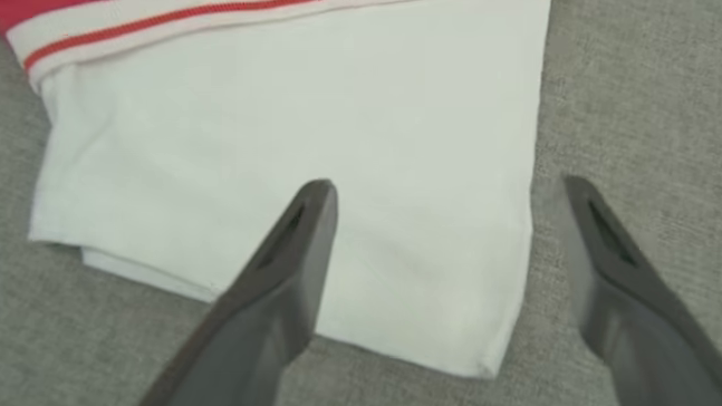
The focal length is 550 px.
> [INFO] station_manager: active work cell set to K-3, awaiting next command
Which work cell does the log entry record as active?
The log entry records K-3 as the active work cell.
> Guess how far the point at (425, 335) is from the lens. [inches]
roughly 5.3 inches
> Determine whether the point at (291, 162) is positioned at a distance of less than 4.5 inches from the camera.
no
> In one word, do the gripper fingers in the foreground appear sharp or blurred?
Blurred
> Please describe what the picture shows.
The picture shows two dark grey gripper fingers above a piece of white fabric with a red stripe and a red section near the top, lying on a grey woven surface.
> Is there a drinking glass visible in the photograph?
No, there is not.
